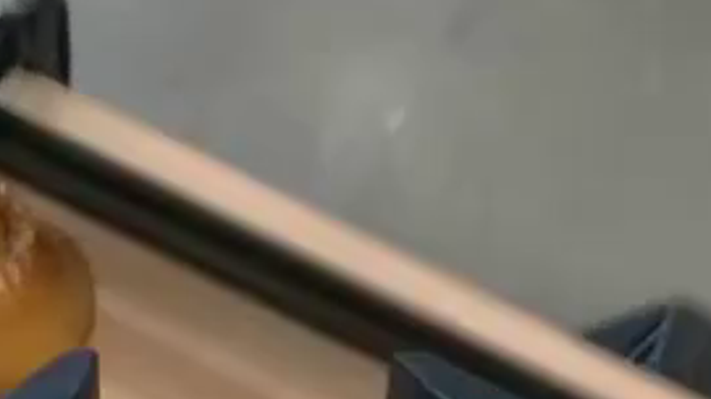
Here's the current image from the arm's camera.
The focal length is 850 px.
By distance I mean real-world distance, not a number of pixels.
Straight-line distance, the point at (x=339, y=103) to the point at (x=195, y=195): 3 feet.
A straight line from the point at (x=612, y=132) to the point at (x=258, y=290) would be 4 feet long.
Measured in 3D, the distance from the point at (x=308, y=305) to the point at (x=478, y=19) is 4 feet.
The distance from the camera to the point at (x=515, y=187) is 4 feet.
